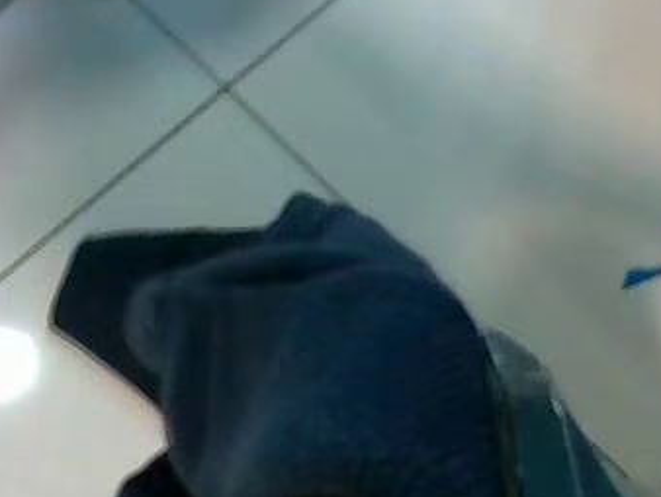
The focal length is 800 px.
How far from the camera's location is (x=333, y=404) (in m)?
0.08

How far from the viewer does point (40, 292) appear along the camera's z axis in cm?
68.8

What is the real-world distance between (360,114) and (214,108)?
0.13 meters

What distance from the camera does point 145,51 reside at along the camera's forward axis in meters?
0.74

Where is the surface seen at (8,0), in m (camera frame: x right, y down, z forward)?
(-0.285, -0.221, 0.747)

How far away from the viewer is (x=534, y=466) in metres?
0.07

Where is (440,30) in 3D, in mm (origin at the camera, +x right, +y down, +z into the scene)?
(109, -213, 775)

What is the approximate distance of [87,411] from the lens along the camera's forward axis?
0.67m

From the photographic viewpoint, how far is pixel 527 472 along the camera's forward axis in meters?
0.07

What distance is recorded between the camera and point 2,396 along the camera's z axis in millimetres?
665

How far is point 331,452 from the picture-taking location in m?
0.07

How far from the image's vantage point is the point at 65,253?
2.281ft

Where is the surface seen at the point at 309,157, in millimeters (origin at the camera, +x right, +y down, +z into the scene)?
(-17, -82, 729)
